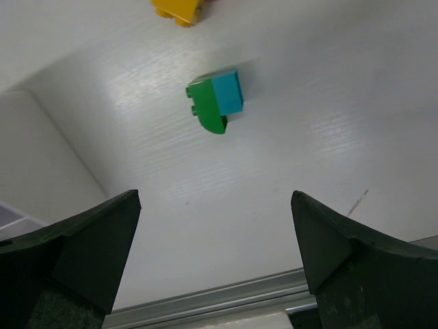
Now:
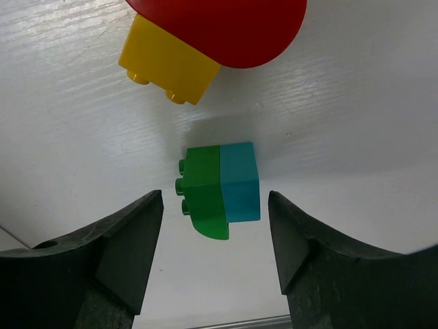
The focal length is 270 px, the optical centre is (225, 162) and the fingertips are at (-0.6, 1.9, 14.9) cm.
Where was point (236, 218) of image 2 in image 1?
[227, 109]
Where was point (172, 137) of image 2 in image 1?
[186, 70]
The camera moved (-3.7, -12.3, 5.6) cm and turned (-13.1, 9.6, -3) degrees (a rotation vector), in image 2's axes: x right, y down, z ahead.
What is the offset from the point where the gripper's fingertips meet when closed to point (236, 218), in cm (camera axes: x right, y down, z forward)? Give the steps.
In image 1: (227, 109)
Lens distortion: small
With the camera's turn undone = (227, 109) rotated by (13.1, -9.6, 3) degrees = (184, 38)
Disparity in y = 38 - 218 = -180 px
Pixels from centre = 38 - 162 = -124 px
Depth = (focal length * move down - pixels from centre * move ahead) / disparity = (270 * (-12.3) - (-124) * 5.6) / (-180) = (-3321 - (-694.4)) / (-180) = -2626.6 / (-180) = 14.6 cm
Right of the camera = (x - centre x) * depth / focal length = (236 - 225) * 14.6 / 270 = 0.6 cm
Down from the camera = (y - centre y) * depth / focal length = (218 - 162) * 14.6 / 270 = 3.0 cm
Offset = (right, down, depth) - fingertips = (0.6, 3.0, 14.6) - (-0.6, 1.9, 14.9) = (1.2, 1.1, -0.3) cm
If I closed now, would that point be between the fingertips? yes
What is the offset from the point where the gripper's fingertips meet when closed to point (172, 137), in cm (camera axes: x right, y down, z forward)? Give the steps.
In image 1: (186, 70)
Lens distortion: small
With the camera's turn undone = (186, 70) rotated by (13.1, -9.6, 3) degrees = (138, -16)
Disparity in y = -16 - 137 = -153 px
Pixels from centre = -16 - 162 = -178 px
Depth = (focal length * move down - pixels from centre * move ahead) / disparity = (270 * (-12.3) - (-178) * 5.6) / (-153) = (-3321 - (-996.8)) / (-153) = -2324.2 / (-153) = 15.2 cm
Right of the camera = (x - centre x) * depth / focal length = (172 - 225) * 15.2 / 270 = -3.0 cm
Down from the camera = (y - centre y) * depth / focal length = (137 - 162) * 15.2 / 270 = -1.4 cm
Offset = (right, down, depth) - fingertips = (-3.0, -1.4, 15.2) - (-0.6, 1.9, 14.9) = (-2.4, -3.3, 0.3) cm
If I closed now, would that point be between the fingertips? no
